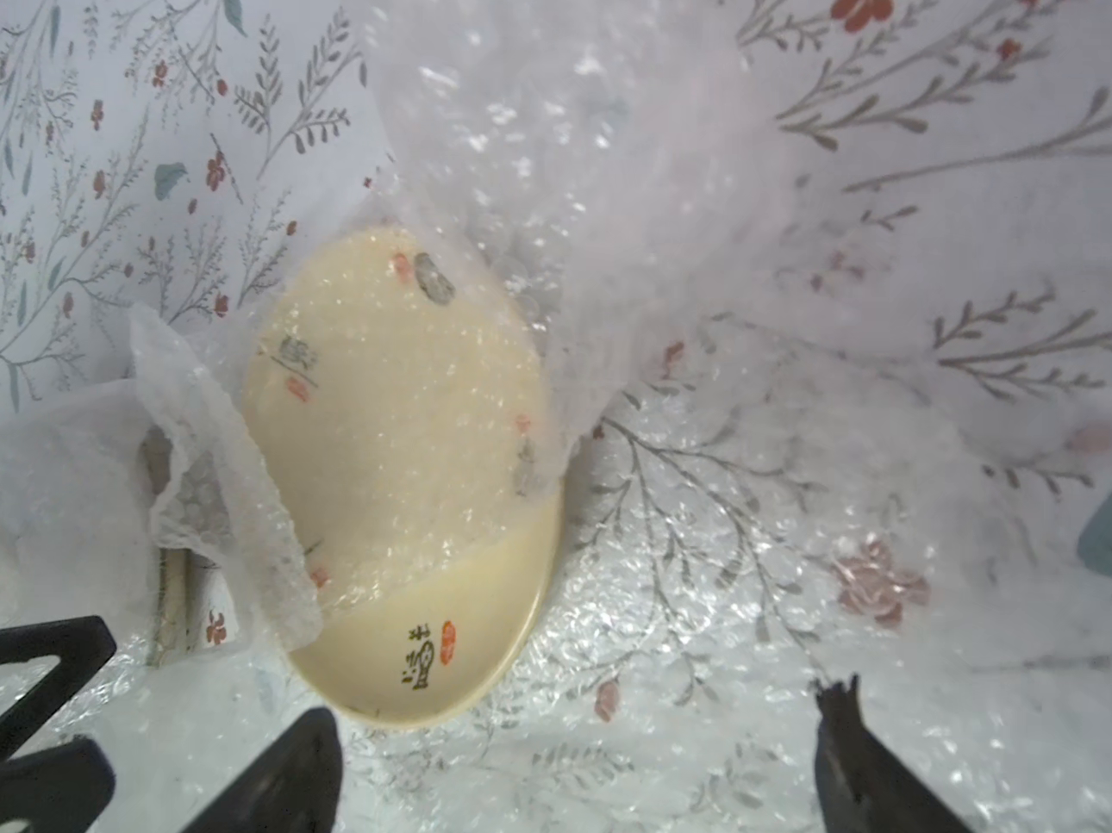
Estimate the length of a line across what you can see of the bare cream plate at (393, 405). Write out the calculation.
True size: about 15.9 cm
Edge pixels: (362, 230), (456, 712)
Size in pixels = sqrt((456 - 362)^2 + (712 - 230)^2) = 491 px
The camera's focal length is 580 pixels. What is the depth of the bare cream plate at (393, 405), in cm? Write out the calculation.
Distance = focal length * true size / size in pixels = 580 * 15.9 / 491 = 18.8 cm
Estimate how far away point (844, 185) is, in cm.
13.8
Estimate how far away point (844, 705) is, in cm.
13.4
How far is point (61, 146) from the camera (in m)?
0.370
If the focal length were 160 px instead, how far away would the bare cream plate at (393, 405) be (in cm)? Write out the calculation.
Distance = focal length * true size / size in pixels = 160 * 15.9 / 491 = 5.2 cm
